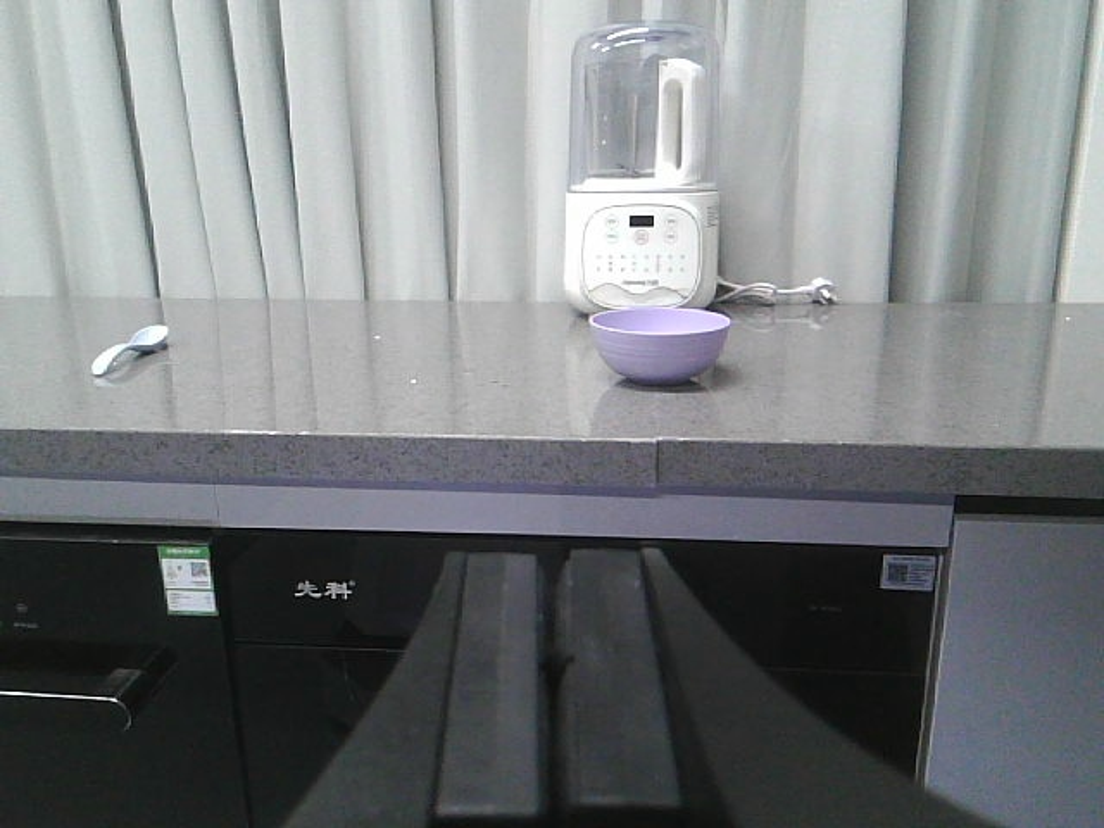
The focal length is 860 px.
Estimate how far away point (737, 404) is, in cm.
74.7
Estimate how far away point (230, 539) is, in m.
0.73
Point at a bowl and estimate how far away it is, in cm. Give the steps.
Location: (658, 345)
Edges: (595, 345), (723, 345)
Apparent span = 723 - 595 = 128 px
True span ≈ 11.7 cm
Distance = focal length × true span / apparent span = 860 × 11.7 / 128 = 78.6 cm
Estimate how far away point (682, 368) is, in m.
0.78
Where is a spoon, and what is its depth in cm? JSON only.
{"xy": [147, 340], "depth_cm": 96.6}
